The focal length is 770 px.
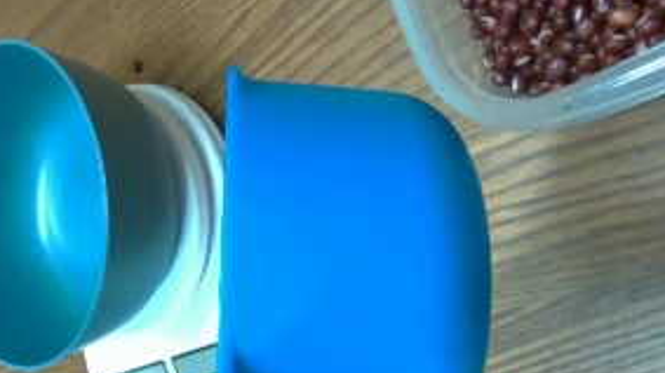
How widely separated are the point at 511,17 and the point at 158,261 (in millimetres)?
196

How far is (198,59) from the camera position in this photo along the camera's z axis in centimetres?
43.3

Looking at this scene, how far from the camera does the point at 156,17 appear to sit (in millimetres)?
454

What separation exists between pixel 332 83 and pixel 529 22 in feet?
0.42

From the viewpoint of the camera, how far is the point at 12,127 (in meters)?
0.43

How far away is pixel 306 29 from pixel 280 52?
19mm

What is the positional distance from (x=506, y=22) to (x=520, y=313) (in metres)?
0.12

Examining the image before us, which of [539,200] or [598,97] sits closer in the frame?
[598,97]

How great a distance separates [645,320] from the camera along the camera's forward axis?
0.985ft

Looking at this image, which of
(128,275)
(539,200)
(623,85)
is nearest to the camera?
(623,85)

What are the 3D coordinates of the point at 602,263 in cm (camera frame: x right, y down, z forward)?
(10.5, 3.1, 30.9)

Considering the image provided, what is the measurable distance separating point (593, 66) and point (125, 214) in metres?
0.20

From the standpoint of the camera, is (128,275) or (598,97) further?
(128,275)

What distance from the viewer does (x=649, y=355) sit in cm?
29.9

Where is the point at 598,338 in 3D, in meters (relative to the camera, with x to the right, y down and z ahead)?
(0.104, 0.061, 0.309)

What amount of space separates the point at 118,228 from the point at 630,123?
0.21 meters

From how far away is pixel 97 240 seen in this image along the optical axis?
433 mm

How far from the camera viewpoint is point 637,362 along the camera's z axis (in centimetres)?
30.2

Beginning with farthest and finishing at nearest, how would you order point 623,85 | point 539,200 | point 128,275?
point 128,275 > point 539,200 > point 623,85

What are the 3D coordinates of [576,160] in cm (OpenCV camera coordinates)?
(9.6, -1.0, 31.5)

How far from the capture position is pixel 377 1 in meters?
0.37

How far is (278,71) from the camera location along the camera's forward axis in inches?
15.79
